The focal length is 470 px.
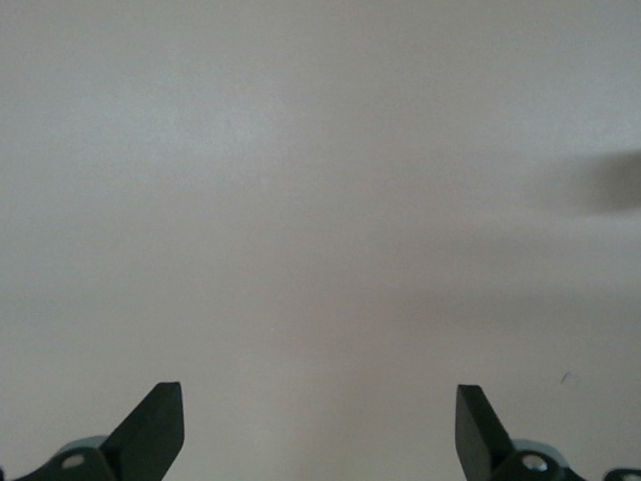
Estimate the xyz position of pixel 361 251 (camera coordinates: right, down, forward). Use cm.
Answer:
(5.7, 1.4, 62.9)

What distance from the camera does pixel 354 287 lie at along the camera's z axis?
0.637 meters

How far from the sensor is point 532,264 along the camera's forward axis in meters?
0.618

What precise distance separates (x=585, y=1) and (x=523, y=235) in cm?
30.8

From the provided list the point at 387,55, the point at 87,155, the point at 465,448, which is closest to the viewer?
the point at 465,448

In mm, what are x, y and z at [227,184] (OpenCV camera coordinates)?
(-123, -75, 627)

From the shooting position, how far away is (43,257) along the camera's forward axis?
25.85 inches

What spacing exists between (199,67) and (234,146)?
4.32 inches

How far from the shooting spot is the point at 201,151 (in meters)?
0.623

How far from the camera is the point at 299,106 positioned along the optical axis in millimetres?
607

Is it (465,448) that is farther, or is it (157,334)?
(157,334)

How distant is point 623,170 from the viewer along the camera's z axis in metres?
0.593

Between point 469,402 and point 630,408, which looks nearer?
point 469,402

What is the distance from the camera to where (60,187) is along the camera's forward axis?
64.1 cm

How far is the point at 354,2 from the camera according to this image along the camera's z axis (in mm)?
584

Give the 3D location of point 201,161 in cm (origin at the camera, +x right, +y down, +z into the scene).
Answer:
(-15.7, -10.5, 62.4)

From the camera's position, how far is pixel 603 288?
617 millimetres

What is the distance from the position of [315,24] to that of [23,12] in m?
0.373

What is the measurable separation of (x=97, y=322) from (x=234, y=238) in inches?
9.01

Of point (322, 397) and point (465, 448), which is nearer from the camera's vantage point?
point (465, 448)

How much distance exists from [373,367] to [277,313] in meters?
0.155

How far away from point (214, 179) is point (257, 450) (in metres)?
0.393

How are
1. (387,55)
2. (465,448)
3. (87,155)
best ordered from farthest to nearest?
1. (87,155)
2. (387,55)
3. (465,448)
